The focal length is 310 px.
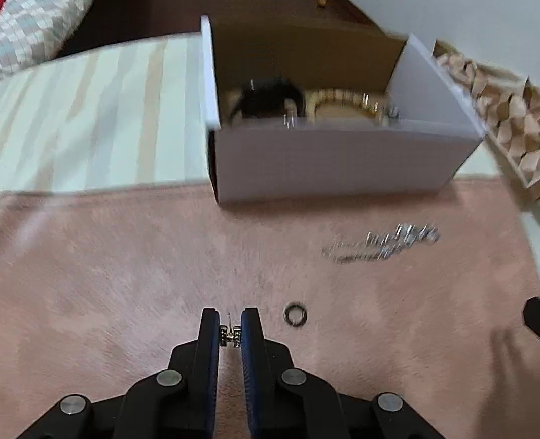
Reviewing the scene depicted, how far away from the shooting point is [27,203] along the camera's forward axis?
0.567 feet

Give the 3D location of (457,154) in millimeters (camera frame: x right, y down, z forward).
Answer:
(131, -46, 185)

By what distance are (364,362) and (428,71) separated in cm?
22.0

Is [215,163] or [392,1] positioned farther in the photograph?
[392,1]

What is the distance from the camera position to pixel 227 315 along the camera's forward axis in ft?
0.544

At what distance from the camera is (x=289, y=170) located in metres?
0.177

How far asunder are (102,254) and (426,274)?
213 millimetres

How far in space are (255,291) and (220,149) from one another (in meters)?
0.081

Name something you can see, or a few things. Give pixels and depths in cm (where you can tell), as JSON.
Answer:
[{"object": "open white cardboard box", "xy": [337, 160], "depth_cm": 17.5}, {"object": "dark ring", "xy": [296, 313]}, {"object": "silver chain", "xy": [383, 242]}, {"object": "striped mat", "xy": [83, 120], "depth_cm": 21.2}, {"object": "small silver earring", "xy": [229, 336]}, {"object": "beaded bracelet", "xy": [347, 102]}]

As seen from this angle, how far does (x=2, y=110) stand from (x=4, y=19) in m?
0.294

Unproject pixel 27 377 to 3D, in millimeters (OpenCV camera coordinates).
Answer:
(-142, 95, 125)

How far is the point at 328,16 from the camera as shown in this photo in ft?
4.219

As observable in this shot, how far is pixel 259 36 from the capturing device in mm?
210

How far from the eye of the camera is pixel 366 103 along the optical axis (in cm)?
26.3

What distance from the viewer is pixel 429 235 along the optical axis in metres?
0.208

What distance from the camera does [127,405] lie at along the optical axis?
5.6 cm

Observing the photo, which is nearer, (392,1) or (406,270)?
(406,270)

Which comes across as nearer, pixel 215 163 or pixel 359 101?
pixel 215 163
